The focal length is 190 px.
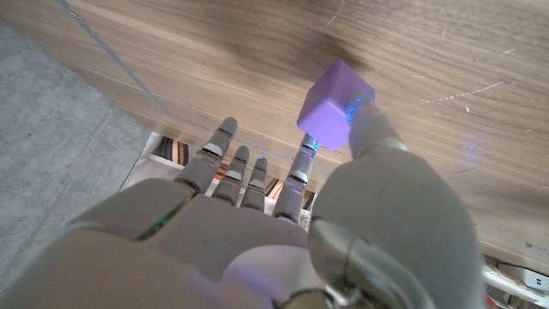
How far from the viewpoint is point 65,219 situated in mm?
542

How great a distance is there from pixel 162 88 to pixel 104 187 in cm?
48.8

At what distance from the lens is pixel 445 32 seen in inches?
4.86

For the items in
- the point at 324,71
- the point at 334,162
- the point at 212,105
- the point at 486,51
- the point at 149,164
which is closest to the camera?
the point at 486,51

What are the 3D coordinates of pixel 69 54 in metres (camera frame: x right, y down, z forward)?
(-0.389, -0.184, 0.358)

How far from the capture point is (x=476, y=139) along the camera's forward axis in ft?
0.637

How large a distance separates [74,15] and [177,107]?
18.0cm

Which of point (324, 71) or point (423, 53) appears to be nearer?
point (423, 53)

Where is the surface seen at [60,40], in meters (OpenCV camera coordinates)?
(-0.360, -0.184, 0.318)

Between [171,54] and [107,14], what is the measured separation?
7.0 centimetres

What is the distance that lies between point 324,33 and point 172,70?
231 mm

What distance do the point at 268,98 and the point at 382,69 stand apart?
13.7cm

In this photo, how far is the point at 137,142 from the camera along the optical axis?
687 millimetres

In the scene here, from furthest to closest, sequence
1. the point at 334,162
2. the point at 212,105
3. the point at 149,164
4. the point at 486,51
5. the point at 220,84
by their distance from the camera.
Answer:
1. the point at 149,164
2. the point at 334,162
3. the point at 212,105
4. the point at 220,84
5. the point at 486,51

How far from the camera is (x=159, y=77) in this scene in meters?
0.314

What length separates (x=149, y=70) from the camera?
0.303m

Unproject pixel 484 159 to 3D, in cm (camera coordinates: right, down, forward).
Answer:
(23.2, -0.2, 21.6)

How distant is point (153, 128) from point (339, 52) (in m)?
0.685

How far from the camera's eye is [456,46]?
12.8cm

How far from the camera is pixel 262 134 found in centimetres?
37.3

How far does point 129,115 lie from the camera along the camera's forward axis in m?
0.613

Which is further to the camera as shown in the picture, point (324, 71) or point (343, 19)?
point (324, 71)

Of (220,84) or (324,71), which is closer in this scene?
(324,71)
